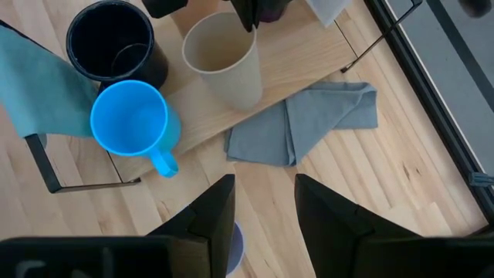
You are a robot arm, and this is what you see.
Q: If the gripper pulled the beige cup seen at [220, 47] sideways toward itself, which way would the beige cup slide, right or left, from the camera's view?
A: Right
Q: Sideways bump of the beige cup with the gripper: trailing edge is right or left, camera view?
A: Right
